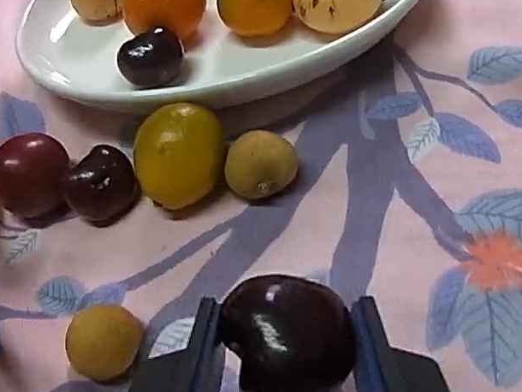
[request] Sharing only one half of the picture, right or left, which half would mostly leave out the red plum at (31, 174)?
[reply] right
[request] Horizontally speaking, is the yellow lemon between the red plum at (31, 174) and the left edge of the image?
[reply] no
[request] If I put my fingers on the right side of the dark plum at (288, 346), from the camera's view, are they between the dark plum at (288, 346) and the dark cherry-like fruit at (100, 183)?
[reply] no
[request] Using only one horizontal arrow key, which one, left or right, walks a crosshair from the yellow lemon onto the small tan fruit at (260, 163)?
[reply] right
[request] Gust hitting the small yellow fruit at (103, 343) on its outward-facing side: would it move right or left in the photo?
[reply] right
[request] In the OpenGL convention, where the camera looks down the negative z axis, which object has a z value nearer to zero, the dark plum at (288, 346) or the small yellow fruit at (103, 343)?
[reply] the dark plum
